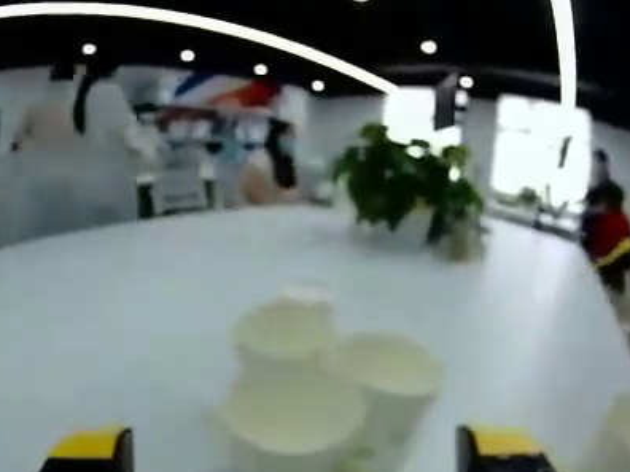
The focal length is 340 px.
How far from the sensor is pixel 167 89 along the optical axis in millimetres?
4780

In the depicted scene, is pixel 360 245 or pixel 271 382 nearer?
pixel 271 382

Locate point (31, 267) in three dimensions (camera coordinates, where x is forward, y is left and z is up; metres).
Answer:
(0.498, 0.560, -0.039)

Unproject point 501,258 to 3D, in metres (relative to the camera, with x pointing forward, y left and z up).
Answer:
(0.879, -0.543, -0.046)

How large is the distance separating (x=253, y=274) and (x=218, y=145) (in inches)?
156.62

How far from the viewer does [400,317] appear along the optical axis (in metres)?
0.45

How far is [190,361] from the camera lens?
0.30 metres

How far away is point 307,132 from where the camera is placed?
6.91 metres

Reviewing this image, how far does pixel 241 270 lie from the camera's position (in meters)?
0.57

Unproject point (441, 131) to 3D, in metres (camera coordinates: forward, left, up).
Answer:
(2.152, -0.868, 0.739)

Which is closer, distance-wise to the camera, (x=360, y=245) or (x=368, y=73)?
(x=360, y=245)

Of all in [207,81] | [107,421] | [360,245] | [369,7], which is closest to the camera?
[107,421]

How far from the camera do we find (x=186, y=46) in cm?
465.2

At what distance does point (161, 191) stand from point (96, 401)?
8.861 feet

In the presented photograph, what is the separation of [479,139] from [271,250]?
5360mm

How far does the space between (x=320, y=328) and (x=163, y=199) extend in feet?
9.00

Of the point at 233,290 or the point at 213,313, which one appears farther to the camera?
the point at 233,290

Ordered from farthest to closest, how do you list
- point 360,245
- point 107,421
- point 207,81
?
point 207,81, point 360,245, point 107,421

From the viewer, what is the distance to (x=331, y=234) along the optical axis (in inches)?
36.21

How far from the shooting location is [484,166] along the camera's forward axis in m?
4.95

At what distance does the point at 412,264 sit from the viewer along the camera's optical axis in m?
0.71

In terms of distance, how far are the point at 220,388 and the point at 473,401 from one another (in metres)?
0.24

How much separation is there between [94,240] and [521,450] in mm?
868
